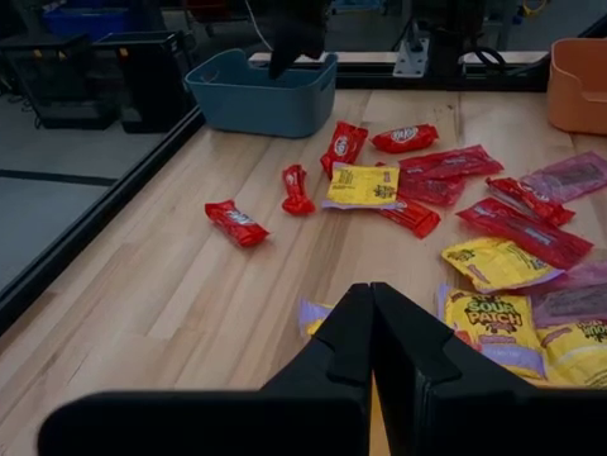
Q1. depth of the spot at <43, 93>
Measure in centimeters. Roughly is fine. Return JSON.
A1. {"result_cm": 263}

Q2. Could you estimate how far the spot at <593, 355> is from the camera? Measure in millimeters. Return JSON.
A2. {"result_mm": 260}

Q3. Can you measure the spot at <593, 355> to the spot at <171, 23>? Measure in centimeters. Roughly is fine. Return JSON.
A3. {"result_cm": 391}

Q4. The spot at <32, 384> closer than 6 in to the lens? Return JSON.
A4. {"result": false}

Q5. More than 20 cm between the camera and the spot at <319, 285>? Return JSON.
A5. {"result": true}

